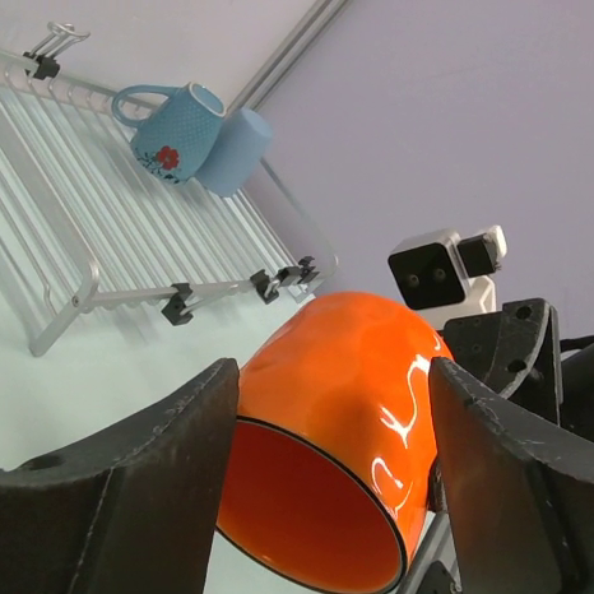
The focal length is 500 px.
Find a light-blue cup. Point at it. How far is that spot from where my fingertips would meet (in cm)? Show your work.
Where the fingertips would meet: pixel (332, 369), depth ≈ 14.9 cm
Light-blue cup: pixel (173, 140), depth ≈ 56.3 cm
Forward = object depth − fingertip depth = 56.3 − 14.9 = 41.4 cm
Right of the fingertips ≈ -18.5 cm
Down from the fingertips ≈ -21.0 cm
Distance = √(forward² + right² + down²) = √(41.4² + (-18.5)² + (-21.0)²) = 50.0 cm
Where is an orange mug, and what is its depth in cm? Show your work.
Pixel: (324, 502)
Edge pixels: (311, 587), (357, 293)
Size in pixels = √((357 − 311)² + (587 − 293)²) = 298 px
True size ≈ 11.5 cm
Distance from the camera = focal length × true size ÷ size in pixels = 500 × 11.5 ÷ 298 = 19.3 cm
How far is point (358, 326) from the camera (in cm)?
18.8
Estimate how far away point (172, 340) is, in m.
0.511
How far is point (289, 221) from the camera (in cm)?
86.8
